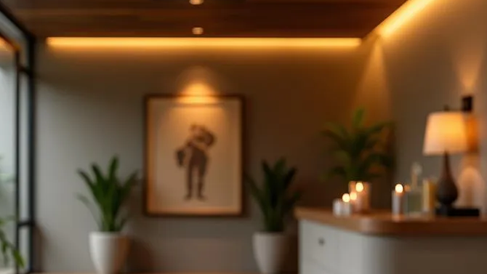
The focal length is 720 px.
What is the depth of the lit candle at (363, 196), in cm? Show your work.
Endpoints: (363, 181), (362, 212)
Real size ~ 22.2 cm
Apparent size = sqrt((363 - 362)**2 + (212 - 181)**2) = 31 px
Distance = focal length * real size / apparent size = 720 * 22.2 / 31 = 515.6 cm
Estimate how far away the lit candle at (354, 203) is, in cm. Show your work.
Endpoints: (354, 191), (356, 213)
Real size ~ 15.7 cm
Apparent size = sqrt((356 - 354)**2 + (213 - 191)**2) = 22 px
Distance = focal length * real size / apparent size = 720 * 15.7 / 22 = 513.8 cm
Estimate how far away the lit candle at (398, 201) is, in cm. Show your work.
Endpoints: (398, 183), (398, 216)
Real size ~ 20.7 cm
Apparent size = 216 - 183 = 33 px
Distance = focal length * real size / apparent size = 720 * 20.7 / 33 = 451.6 cm
